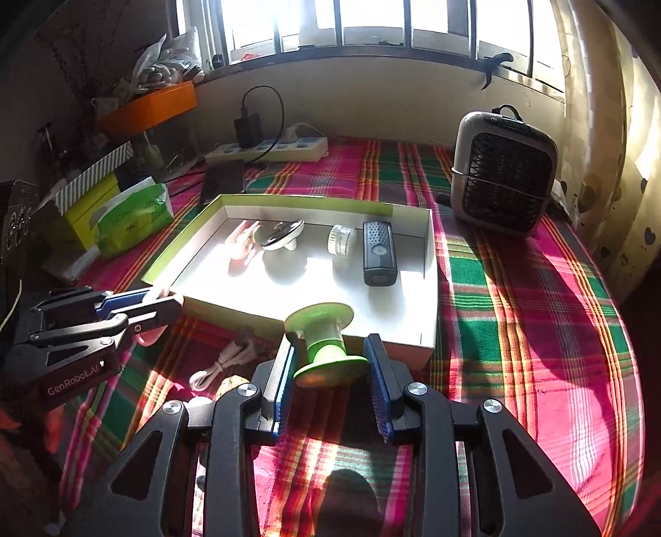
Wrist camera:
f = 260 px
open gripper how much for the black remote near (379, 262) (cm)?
~2.6 cm
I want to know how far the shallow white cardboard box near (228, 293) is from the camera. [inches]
~8.5 in
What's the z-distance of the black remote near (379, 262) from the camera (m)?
~0.197 m
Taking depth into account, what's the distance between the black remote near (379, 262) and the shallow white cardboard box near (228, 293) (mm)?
~134 mm
